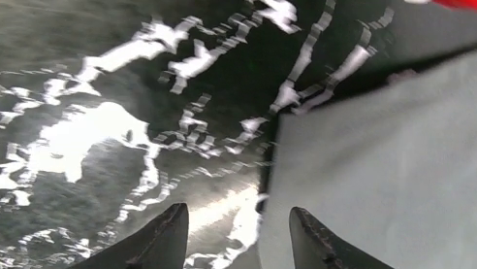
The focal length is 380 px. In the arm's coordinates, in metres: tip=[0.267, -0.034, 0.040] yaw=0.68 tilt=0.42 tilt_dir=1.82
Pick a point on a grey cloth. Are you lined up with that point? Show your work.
Grey cloth: at (428, 169)
Where the gripper would land: (225, 178)
Error right in the image: about 0.107 m
Error up in the image: about -0.003 m
Image right, in the arm's axes = (cos(yaw), sin(yaw)) = (cos(0.68), sin(0.68)) = (0.778, 0.629)
Image up, in the arm's axes = (-sin(yaw), cos(yaw)) = (-0.629, 0.778)
Move = error right * image right + error up * image up = 0.107 * (0.778, 0.629) + (-0.003) * (-0.629, 0.778) = (0.085, 0.065) m
Goal = tip + move = (0.267, -0.034) + (0.085, 0.065) = (0.352, 0.031) m
Distance to move = sqrt(0.085^2 + 0.065^2) = 0.107 m
Lined up (within 0.02 m)? 0.107 >= 0.02, so no
